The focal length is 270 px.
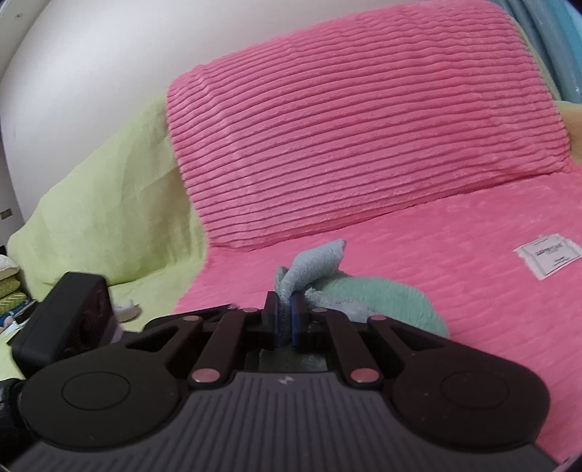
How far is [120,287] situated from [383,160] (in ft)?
2.672

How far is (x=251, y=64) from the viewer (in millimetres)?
471

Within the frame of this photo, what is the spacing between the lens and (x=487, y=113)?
15.12 inches

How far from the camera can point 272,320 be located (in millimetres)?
97

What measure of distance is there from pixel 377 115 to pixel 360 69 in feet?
0.320

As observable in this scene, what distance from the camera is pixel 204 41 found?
583 millimetres

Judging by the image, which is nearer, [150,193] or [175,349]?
[175,349]

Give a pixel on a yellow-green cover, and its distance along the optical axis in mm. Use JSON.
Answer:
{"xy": [101, 218], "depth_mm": 677}

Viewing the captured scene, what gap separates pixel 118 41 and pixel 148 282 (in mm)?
809

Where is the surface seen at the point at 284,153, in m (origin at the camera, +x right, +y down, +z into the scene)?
(-0.012, -0.169, 0.502)

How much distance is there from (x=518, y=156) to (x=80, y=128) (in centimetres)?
129.9

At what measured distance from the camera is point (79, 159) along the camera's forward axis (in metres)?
0.765

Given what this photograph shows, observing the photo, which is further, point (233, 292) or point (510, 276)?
point (233, 292)

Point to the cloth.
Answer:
[327, 290]

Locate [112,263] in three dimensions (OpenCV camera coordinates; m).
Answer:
(-0.559, 0.066, 0.726)

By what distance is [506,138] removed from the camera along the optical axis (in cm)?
38.6

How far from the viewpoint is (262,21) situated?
54.8 centimetres

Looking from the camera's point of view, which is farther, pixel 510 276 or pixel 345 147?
pixel 345 147

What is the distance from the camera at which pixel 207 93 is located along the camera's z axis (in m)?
0.505

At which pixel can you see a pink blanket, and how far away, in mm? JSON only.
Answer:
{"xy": [454, 276], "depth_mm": 283}

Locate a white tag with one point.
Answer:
[548,258]
